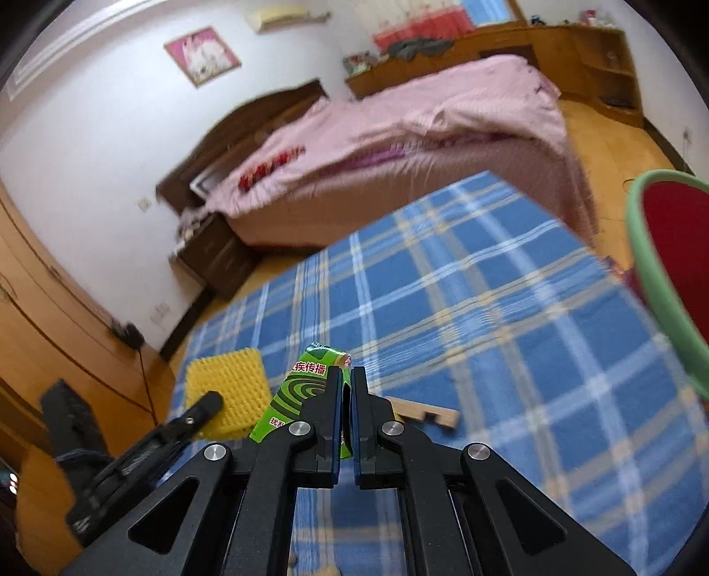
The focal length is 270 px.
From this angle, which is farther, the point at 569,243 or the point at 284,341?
the point at 284,341

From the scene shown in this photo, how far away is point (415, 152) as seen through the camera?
71.2cm

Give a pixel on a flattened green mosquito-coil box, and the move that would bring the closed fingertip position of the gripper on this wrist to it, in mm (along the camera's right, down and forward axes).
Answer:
[306, 386], offset (-23, 7, 8)

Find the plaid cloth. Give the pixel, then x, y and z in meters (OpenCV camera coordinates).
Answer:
(488, 310), at (0.107, 0.006, 0.192)

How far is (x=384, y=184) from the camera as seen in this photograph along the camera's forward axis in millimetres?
821

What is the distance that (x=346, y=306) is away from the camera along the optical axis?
0.282 metres

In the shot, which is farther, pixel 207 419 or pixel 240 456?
pixel 207 419

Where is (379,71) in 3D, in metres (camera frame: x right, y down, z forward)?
(0.362, -2.689, 2.312)

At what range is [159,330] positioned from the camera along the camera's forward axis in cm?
171.4

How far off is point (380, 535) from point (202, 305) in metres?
2.179

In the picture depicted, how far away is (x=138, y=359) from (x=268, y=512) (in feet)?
5.492

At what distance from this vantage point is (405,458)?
0.213ft

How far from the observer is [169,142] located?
1.510 m

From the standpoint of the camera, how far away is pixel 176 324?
1.813 m

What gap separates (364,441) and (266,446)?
0.095 feet

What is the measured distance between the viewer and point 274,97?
2.003m

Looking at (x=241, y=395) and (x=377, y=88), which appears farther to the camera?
(x=377, y=88)

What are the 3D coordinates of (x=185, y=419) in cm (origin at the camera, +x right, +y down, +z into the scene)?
(-12.4, 8.9, 16.9)

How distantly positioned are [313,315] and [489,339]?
0.189m
